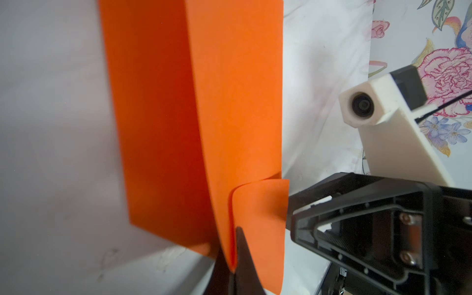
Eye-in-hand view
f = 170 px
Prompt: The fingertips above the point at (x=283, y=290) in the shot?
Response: Yes.

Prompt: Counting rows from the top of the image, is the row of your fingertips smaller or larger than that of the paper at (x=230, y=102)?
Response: The row number is larger for the fingertips.

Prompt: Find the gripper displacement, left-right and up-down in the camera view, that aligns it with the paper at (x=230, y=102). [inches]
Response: 0.0in to the left and 2.7in up should do it.

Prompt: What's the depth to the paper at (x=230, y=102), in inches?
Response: Looks like 3.1in.

